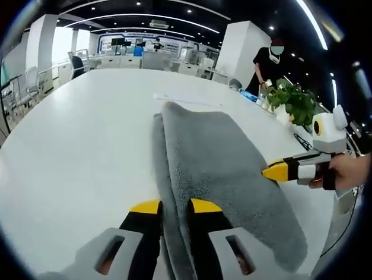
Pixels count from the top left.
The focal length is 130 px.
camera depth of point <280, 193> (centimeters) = 14
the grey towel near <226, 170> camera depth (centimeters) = 16
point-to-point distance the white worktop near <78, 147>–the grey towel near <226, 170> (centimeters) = 22
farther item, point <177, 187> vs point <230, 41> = point <230, 41>
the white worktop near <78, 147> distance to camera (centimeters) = 14
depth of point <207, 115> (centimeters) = 27
